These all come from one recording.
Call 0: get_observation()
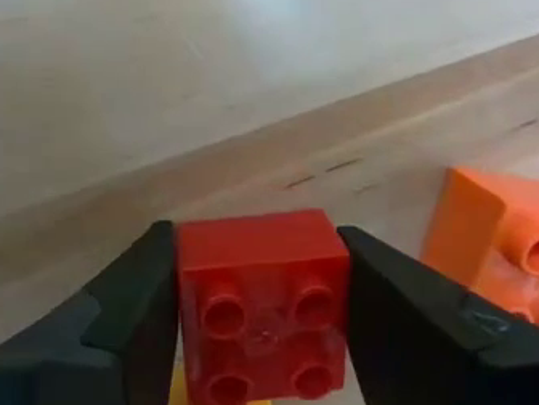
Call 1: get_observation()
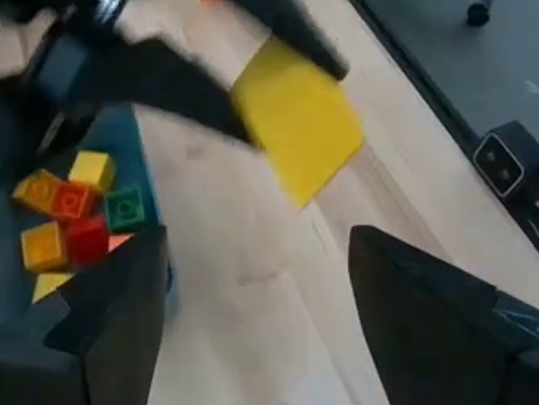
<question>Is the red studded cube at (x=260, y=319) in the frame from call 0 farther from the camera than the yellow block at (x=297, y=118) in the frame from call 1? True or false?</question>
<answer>false</answer>
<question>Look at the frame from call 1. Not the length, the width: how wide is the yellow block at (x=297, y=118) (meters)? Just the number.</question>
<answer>0.032</answer>
